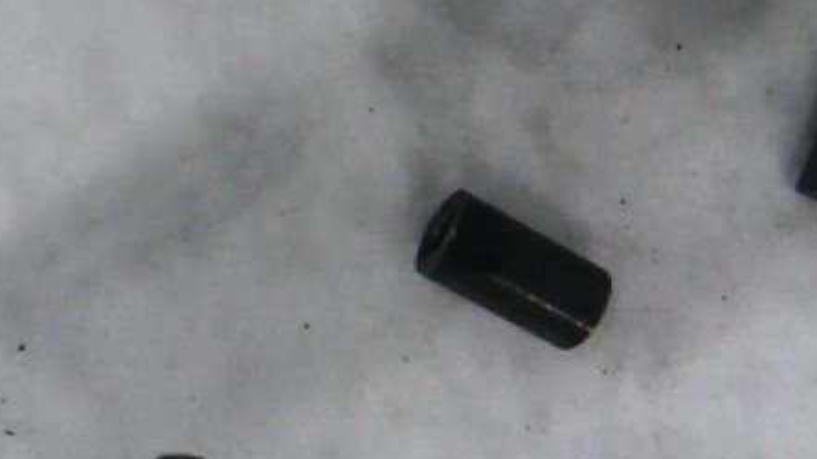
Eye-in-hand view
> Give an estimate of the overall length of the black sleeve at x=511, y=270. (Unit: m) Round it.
0.04
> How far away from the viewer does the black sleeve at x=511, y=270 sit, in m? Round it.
0.16
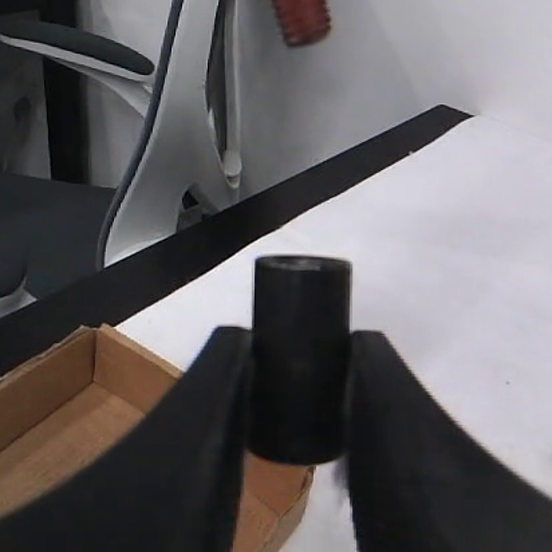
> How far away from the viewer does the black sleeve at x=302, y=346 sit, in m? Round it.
0.10
